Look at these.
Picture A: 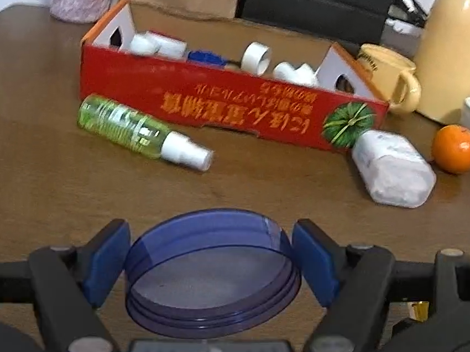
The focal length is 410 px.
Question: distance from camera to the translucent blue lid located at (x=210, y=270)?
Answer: 13.7 cm.

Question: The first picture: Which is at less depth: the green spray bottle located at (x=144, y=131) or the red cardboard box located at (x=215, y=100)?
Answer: The green spray bottle.

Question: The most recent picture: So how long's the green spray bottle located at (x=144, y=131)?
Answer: 13.1 cm.

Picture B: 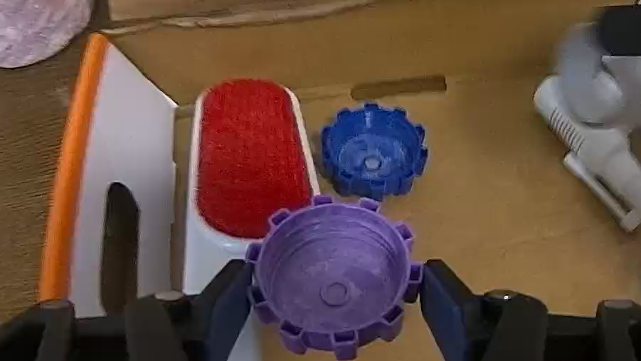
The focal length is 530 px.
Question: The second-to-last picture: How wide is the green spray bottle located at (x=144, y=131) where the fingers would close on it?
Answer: 3.4 cm.

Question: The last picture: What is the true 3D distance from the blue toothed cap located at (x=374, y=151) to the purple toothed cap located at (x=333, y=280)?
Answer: 12.5 cm.

